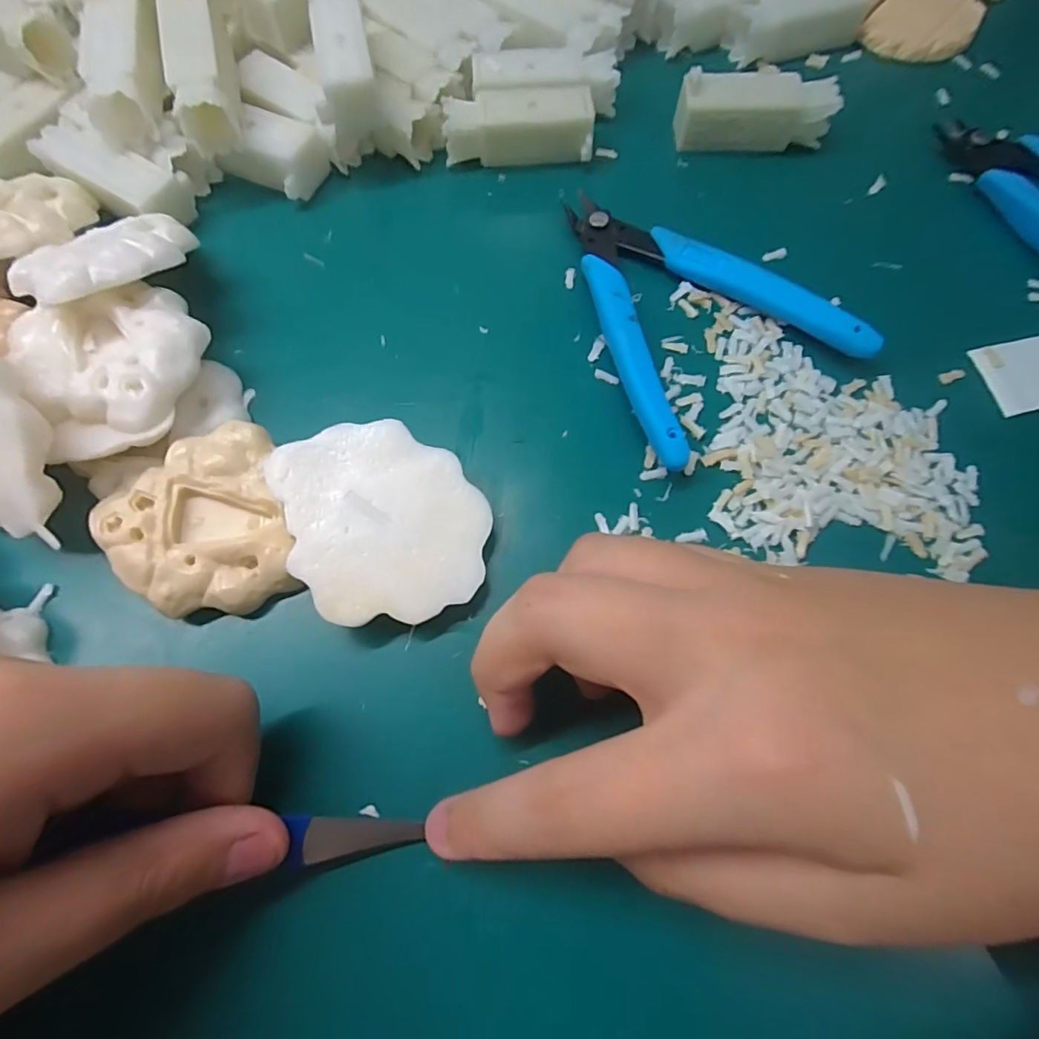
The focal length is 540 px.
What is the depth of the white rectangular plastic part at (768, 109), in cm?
22.6
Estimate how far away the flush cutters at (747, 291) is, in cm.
19.6
